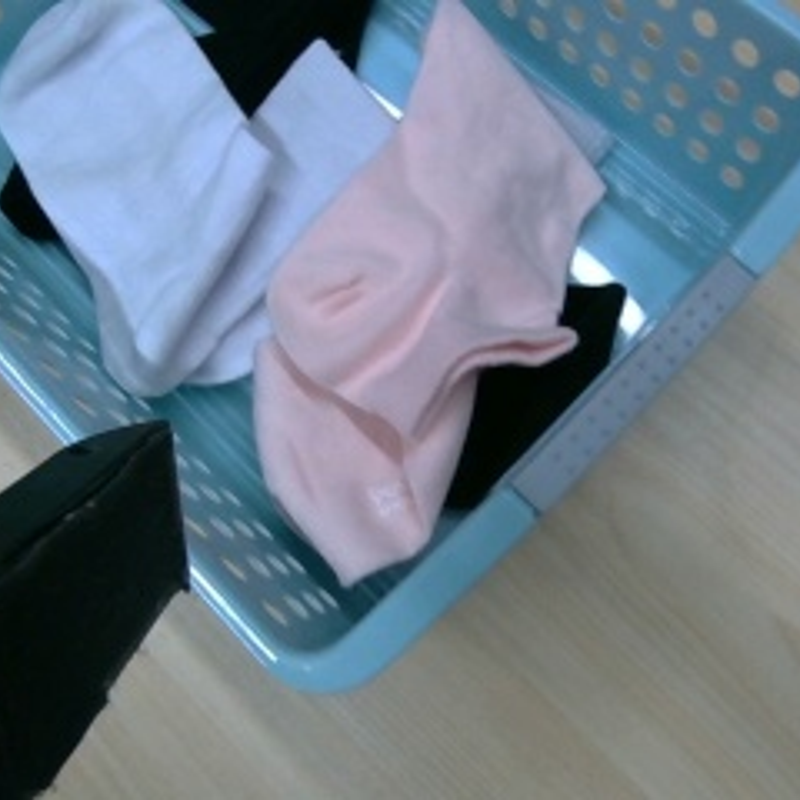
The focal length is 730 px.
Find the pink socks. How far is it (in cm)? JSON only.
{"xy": [431, 315], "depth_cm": 23.0}
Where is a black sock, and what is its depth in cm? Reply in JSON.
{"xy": [538, 391], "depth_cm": 23.0}
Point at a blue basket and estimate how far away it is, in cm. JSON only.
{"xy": [648, 391], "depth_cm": 17.0}
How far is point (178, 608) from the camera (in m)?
0.24
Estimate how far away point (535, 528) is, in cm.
24.5
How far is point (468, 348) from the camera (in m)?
0.22
